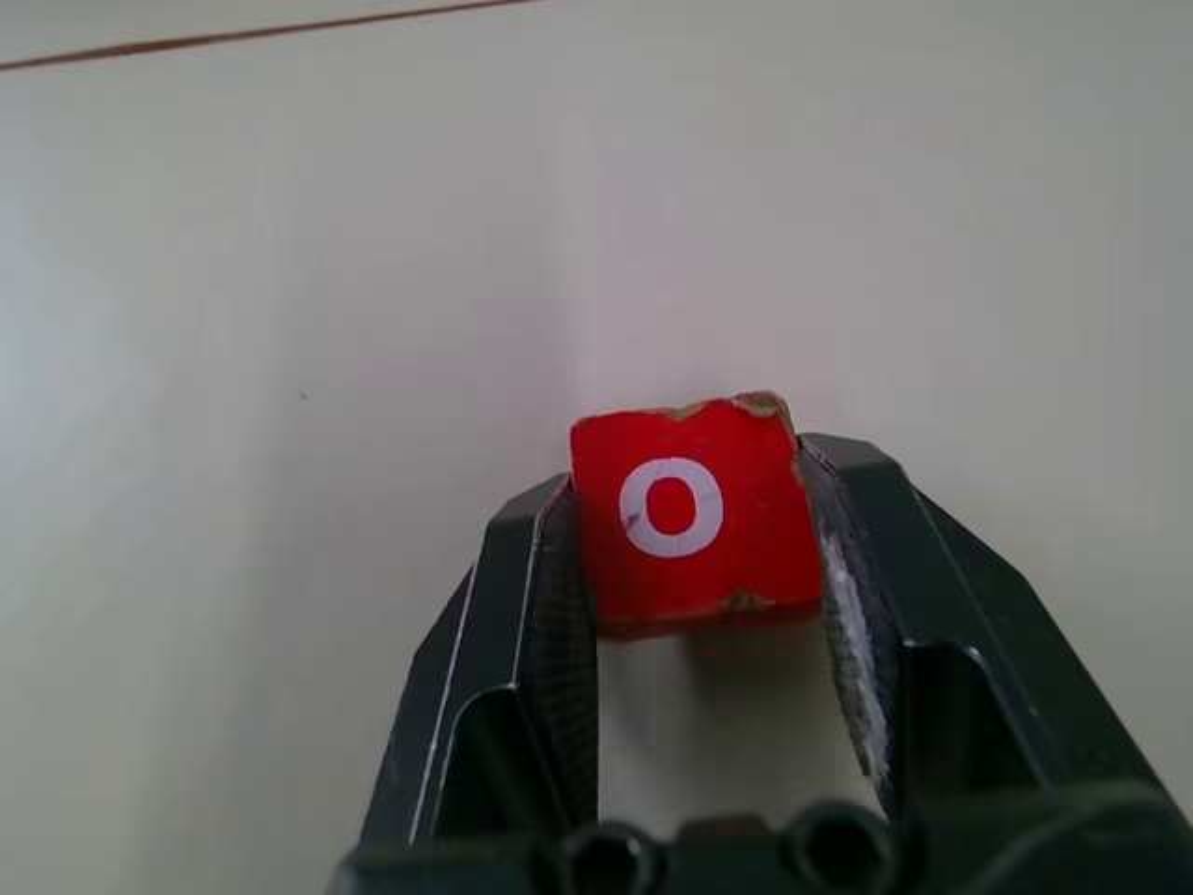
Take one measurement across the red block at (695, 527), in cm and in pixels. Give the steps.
Actual span: about 2.9 cm
Opposite edges: (679, 411), (709, 623)
Span in the image = sqrt((709 - 679)^2 + (623 - 411)^2) = 214 px
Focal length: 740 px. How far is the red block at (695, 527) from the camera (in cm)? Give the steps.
Depth = focal length * actual span / span in the image = 740 * 2.9 / 214 = 10.0 cm
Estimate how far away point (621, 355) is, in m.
0.125
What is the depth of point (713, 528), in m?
0.097
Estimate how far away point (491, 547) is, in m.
0.081
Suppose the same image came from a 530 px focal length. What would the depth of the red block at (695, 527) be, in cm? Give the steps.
Depth = focal length * actual span / span in the image = 530 * 2.9 / 214 = 7.2 cm
